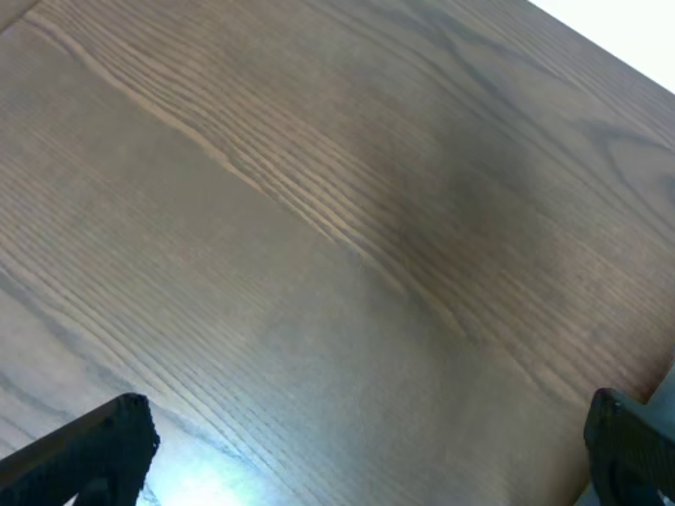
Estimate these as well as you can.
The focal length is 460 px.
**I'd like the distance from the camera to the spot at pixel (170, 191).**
0.412 m

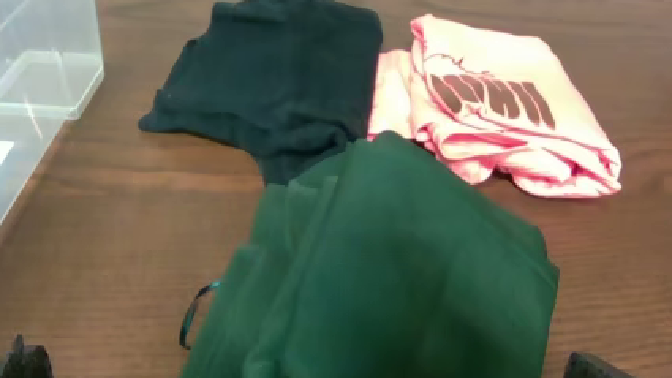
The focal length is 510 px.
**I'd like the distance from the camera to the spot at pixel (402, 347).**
0.183 m

